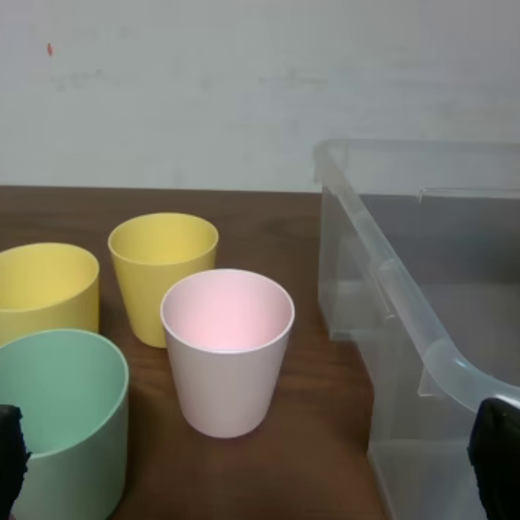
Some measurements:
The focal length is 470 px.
> Where is the pink cup at pixel (227, 305) left-right relative to the gripper fingers, and how far (cm)?
0.7 cm to the left
> The mint cup at pixel (57, 374): how far in front of the fingers, along the direction the hand points (cm)?
About 12.9 cm
> If the hand keeps moving straight where it points, how far until the fingertips are level with the pink cup at pixel (227, 305) (cm)?
About 18.9 cm
> From the jaws, how far left or right is the mint cup at pixel (57, 374) (cm)?
9.7 cm to the left
